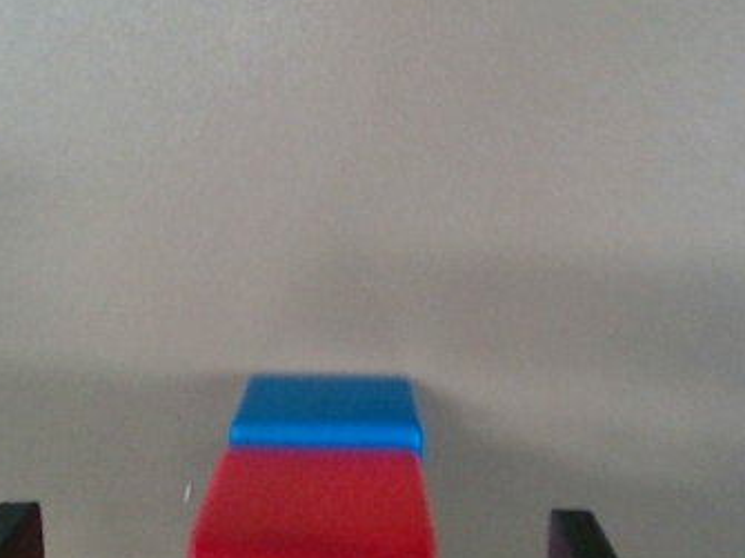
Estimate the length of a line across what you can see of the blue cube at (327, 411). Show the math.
Actual size ≈ 4.9 cm
Edge pixels: (240, 407), (419, 416)
Apparent size = √((419 − 240)² + (416 − 407)²) = 179 px
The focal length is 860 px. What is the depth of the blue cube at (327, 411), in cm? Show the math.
Depth = focal length × actual size / apparent size = 860 × 4.9 / 179 = 23.5 cm
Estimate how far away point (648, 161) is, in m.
0.261
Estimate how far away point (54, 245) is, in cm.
26.5
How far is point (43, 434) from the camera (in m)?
0.271
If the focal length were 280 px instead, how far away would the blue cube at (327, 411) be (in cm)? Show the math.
Depth = focal length × actual size / apparent size = 280 × 4.9 / 179 = 7.7 cm
